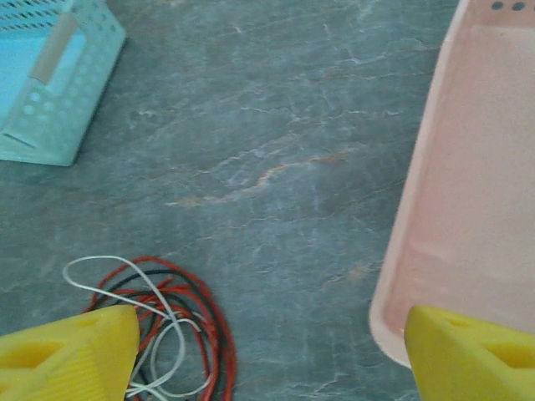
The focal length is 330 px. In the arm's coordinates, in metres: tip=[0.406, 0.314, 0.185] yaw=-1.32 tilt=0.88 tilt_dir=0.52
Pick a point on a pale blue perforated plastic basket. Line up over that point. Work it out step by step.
Pale blue perforated plastic basket: at (60, 45)
Where the gripper would land: (338, 325)
Error right in the image ~ -0.245 m
Error up in the image ~ 0.260 m
Image right, in the arm's axes = (cos(yaw), sin(yaw)) = (cos(-1.32), sin(-1.32)) = (0.248, -0.969)
Image up, in the arm's axes = (-sin(yaw), cos(yaw)) = (0.969, 0.248)
Move = error right * image right + error up * image up = -0.245 * (0.248, -0.969) + 0.260 * (0.969, 0.248) = (0.191, 0.302) m
Goal = tip + move = (0.406, 0.314) + (0.191, 0.302) = (0.597, 0.616) m
Distance to move = sqrt(0.191**2 + 0.302**2) = 0.357 m
Lined up before moving (within 0.02 m)? 0.357 >= 0.02, so no
